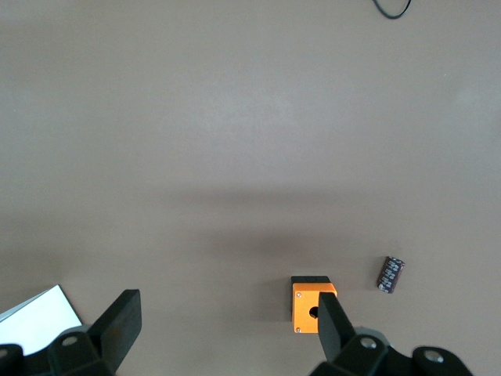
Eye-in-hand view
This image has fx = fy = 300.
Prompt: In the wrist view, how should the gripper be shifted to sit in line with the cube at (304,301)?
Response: 10.4 cm to the right; 17.3 cm down

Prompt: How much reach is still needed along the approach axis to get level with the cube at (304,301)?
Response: ~33.4 cm

